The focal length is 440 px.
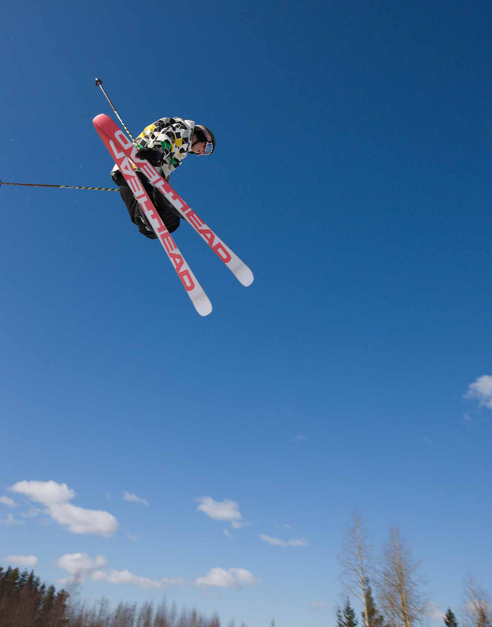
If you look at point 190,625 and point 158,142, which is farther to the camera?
point 190,625

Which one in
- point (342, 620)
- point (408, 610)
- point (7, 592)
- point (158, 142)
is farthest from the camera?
point (7, 592)

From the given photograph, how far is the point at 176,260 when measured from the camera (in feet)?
18.5

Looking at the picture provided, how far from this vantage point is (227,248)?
5.92m

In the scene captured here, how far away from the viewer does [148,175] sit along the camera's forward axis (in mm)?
5516

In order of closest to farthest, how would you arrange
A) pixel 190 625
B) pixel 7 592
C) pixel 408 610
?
pixel 408 610, pixel 7 592, pixel 190 625

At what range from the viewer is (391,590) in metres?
22.3

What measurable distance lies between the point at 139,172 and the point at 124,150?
31 centimetres

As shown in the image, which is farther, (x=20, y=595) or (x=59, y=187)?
(x=20, y=595)

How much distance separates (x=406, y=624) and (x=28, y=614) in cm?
4809

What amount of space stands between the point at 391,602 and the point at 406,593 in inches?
36.4

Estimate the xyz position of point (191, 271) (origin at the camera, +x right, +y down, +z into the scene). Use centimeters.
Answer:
(-70, -53, 558)

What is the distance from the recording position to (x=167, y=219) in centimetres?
588

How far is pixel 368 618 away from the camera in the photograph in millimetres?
21047

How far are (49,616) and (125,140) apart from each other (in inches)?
2583

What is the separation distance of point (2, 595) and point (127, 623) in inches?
819

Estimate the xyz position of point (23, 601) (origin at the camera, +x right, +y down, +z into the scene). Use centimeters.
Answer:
(-2614, 3400, 5147)

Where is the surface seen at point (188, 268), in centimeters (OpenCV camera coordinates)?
(-73, -58, 559)

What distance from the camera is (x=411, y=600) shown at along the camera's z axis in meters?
21.7

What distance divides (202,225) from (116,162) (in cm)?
133

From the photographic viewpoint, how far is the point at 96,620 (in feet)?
202

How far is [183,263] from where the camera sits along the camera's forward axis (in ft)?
18.4

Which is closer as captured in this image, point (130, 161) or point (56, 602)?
point (130, 161)
